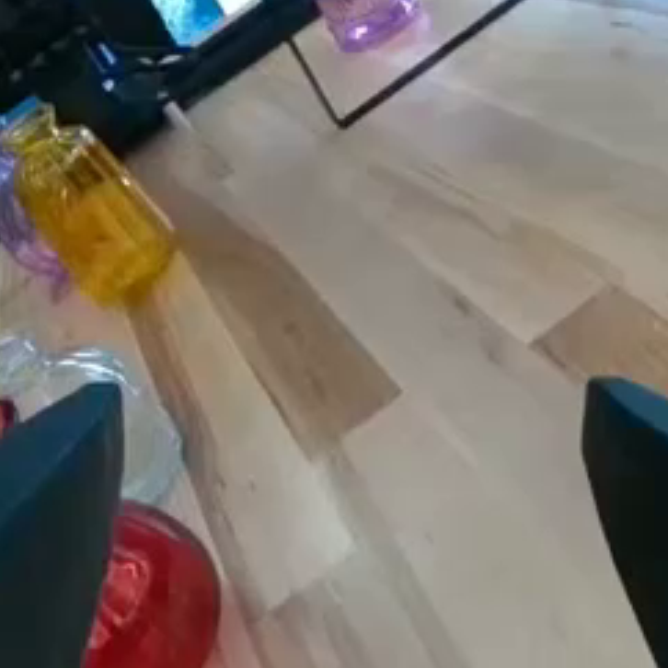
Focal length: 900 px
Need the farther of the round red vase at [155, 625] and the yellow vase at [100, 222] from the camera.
The yellow vase.
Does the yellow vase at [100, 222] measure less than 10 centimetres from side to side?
Yes.
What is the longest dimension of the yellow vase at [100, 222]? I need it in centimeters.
11.6 centimetres.
